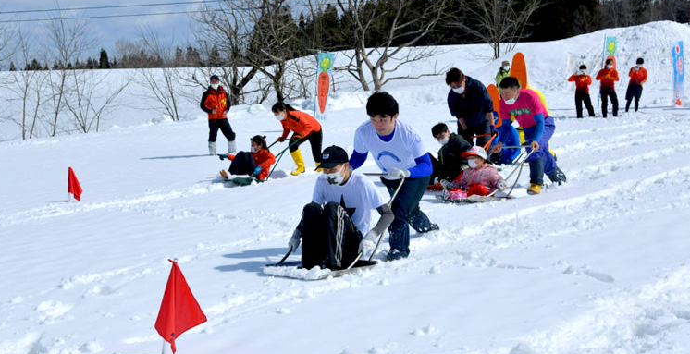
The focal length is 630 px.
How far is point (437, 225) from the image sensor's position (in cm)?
622

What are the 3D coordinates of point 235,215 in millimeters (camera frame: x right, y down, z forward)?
(-1313, 466, 7558)

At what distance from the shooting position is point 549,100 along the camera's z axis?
72.6 ft

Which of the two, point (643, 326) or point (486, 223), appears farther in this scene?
point (486, 223)

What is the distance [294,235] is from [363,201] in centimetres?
61

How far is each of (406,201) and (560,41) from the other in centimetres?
2812

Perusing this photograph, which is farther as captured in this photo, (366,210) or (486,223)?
(486,223)

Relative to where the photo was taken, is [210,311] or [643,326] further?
[210,311]

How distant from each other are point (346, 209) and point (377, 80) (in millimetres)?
25159

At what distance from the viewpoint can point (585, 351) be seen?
123 inches

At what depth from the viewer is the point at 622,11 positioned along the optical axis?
56.1 meters

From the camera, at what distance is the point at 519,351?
3.12 m

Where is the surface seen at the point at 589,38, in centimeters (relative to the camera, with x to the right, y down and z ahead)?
(1168, -662, 3009)

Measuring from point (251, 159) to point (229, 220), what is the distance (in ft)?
9.32

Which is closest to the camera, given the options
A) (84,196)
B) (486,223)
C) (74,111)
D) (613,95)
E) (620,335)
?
(620,335)

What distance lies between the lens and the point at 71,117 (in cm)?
3659

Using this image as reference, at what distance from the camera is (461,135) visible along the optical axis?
30.5ft

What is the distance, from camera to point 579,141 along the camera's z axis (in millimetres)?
11988

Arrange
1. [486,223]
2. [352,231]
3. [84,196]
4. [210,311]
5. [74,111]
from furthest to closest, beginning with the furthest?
[74,111]
[84,196]
[486,223]
[352,231]
[210,311]

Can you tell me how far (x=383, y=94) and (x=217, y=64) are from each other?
85.2 ft

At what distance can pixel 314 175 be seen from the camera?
10.5 meters

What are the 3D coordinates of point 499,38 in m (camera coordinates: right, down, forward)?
(8.88, -7.95, 36.15)

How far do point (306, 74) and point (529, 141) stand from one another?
23.4m
